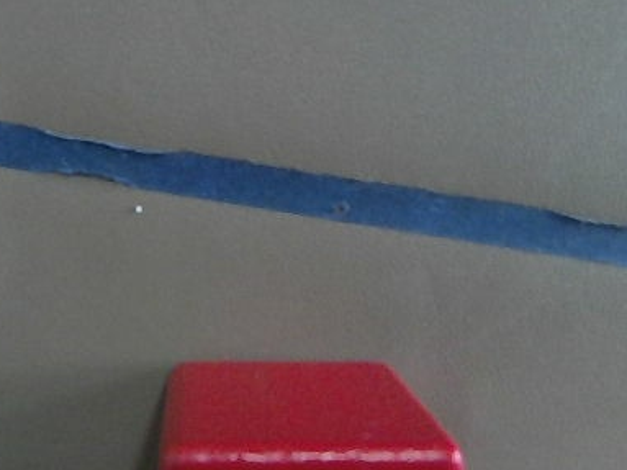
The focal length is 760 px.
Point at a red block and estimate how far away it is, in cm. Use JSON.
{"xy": [274, 449], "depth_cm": 12.0}
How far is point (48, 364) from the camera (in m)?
0.170
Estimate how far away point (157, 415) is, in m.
0.171
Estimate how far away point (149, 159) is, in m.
0.170
